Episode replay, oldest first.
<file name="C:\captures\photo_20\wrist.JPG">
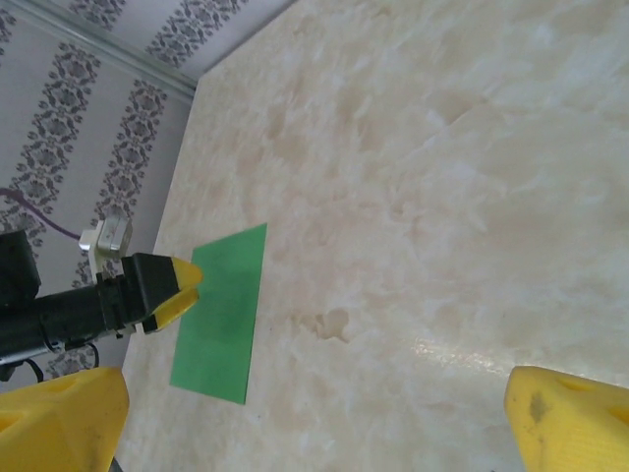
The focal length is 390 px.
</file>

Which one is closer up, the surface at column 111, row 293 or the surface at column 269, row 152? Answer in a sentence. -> Of the two, the surface at column 111, row 293 and the surface at column 269, row 152, the one nearest the camera is the surface at column 111, row 293.
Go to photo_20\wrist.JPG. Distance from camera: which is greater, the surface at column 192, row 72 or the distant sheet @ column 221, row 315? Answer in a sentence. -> Between the surface at column 192, row 72 and the distant sheet @ column 221, row 315, the greater distance from the camera belongs to the surface at column 192, row 72.
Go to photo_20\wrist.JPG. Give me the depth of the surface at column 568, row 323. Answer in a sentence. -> Measured from the camera, the surface at column 568, row 323 is 19.9 centimeters away.
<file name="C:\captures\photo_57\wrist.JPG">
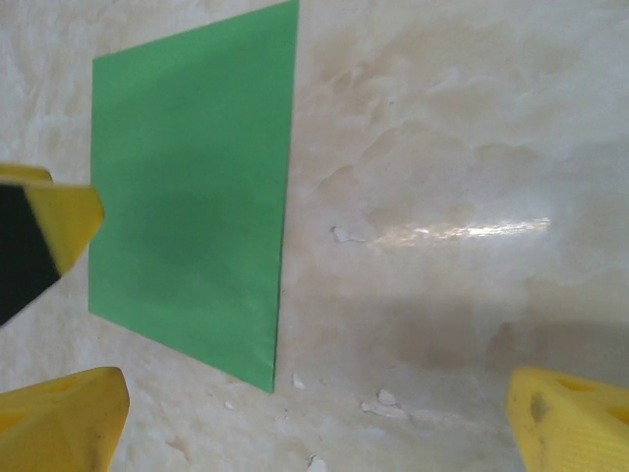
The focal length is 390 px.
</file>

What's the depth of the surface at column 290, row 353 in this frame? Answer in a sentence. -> The camera is separated from the surface at column 290, row 353 by 19.4 centimeters.
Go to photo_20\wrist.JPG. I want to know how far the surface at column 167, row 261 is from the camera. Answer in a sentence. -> Measured from the camera, the surface at column 167, row 261 is 37.7 centimeters away.
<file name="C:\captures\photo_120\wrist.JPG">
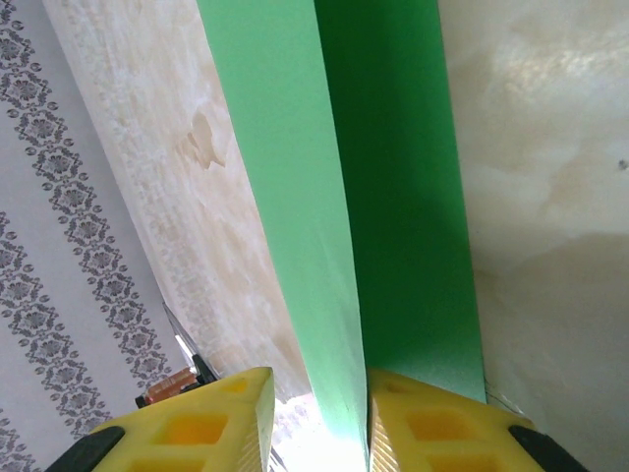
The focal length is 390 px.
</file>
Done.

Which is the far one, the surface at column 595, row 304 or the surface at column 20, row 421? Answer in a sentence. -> For the surface at column 595, row 304 versus the surface at column 20, row 421, the deeper object is the surface at column 20, row 421.
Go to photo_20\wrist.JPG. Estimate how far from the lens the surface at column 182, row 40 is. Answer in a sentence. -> The surface at column 182, row 40 is at a depth of 70.3 centimeters.
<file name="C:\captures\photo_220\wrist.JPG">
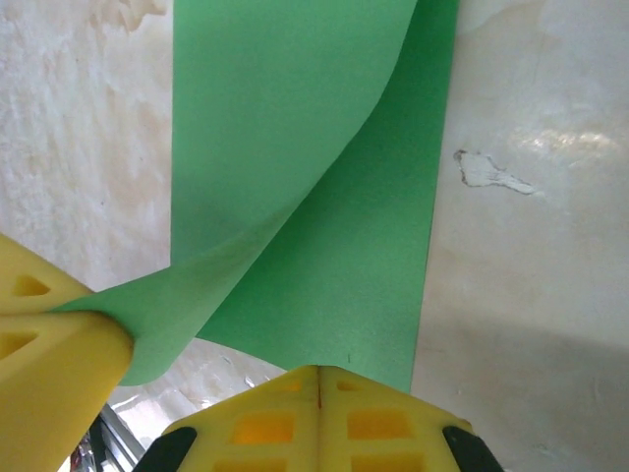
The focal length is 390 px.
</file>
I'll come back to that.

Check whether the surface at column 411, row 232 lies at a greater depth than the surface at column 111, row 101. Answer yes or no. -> No.
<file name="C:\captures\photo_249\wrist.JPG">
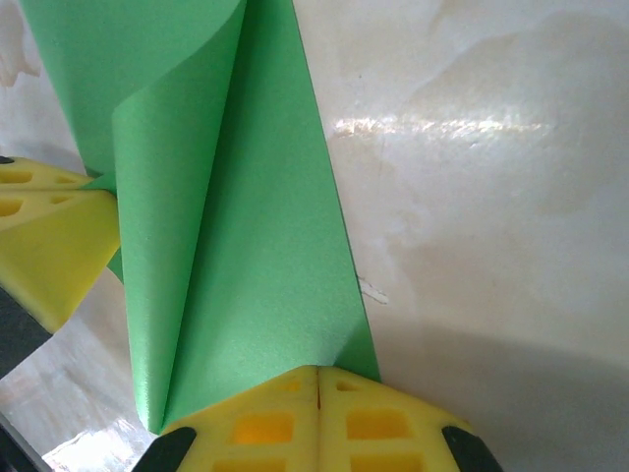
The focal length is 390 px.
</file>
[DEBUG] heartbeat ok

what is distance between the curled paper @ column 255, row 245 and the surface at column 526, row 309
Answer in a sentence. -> A straight line from the curled paper @ column 255, row 245 to the surface at column 526, row 309 would be 5.7 centimeters long.
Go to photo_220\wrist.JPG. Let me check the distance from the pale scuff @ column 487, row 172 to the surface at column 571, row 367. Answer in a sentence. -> The estimated distance from the surface at column 571, row 367 to the pale scuff @ column 487, row 172 is 4.2 centimeters.
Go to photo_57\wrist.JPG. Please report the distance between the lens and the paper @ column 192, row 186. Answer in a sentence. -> The paper @ column 192, row 186 has a depth from the camera of 23.1 centimeters.
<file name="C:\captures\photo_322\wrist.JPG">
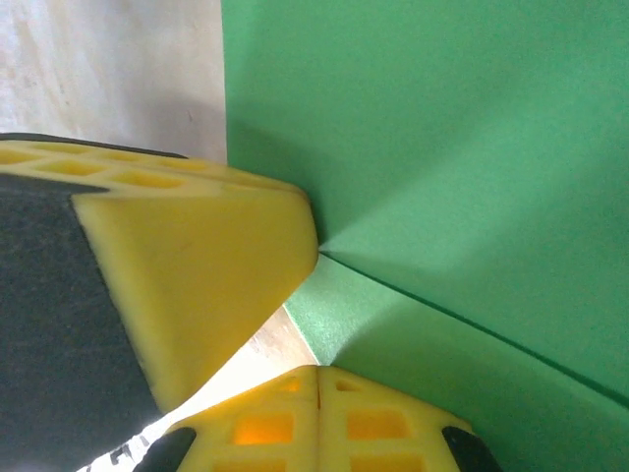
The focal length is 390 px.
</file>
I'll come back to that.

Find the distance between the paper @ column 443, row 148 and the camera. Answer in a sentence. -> The paper @ column 443, row 148 is at a depth of 5.7 centimeters.
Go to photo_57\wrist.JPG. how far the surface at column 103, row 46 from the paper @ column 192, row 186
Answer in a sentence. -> The distance from the surface at column 103, row 46 to the paper @ column 192, row 186 is 14.7 centimeters.
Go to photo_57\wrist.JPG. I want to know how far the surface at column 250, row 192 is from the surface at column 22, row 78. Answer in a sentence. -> distance from the surface at column 250, row 192 to the surface at column 22, row 78 is roughly 32.1 centimeters
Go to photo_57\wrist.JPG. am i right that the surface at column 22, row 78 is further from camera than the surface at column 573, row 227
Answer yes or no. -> Yes.
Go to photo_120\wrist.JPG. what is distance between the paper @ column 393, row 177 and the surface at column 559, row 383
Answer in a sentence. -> The segment joining the paper @ column 393, row 177 and the surface at column 559, row 383 has a length of 5.1 centimeters.
